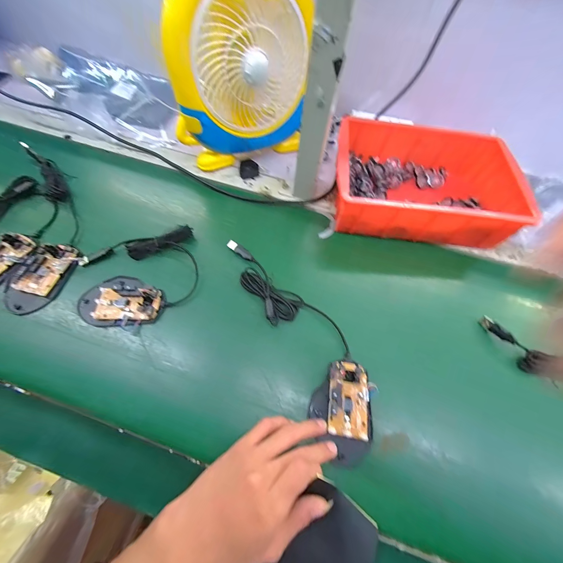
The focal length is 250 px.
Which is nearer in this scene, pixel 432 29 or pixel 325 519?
pixel 325 519

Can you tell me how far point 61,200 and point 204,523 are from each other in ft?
1.664

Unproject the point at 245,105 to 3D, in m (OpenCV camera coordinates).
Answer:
(-0.061, -0.296, 0.416)

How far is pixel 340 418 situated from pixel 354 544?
106mm

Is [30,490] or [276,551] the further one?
[30,490]

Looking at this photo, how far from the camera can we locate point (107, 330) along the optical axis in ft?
1.076

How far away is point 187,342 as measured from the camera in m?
0.336

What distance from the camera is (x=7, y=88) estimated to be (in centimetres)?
54.3

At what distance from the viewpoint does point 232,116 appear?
0.417 m

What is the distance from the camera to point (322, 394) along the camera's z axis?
0.301 meters

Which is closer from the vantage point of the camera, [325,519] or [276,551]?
[276,551]

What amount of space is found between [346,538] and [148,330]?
1.030 ft

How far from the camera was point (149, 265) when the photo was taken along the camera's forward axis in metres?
0.368

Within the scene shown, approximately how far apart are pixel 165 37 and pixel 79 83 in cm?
41.3

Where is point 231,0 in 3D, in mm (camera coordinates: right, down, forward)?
(-62, -353, 311)

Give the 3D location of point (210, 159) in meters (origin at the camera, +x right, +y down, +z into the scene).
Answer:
(-0.136, -0.234, 0.476)

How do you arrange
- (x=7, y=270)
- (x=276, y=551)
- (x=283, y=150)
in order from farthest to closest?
(x=283, y=150) > (x=7, y=270) > (x=276, y=551)

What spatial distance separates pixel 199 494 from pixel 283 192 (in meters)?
0.440

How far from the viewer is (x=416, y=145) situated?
0.470 metres

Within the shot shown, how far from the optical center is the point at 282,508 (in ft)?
0.652

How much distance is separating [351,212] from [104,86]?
68.2 centimetres

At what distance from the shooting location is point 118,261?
1.223 ft

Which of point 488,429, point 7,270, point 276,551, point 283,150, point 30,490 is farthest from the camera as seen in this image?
point 30,490
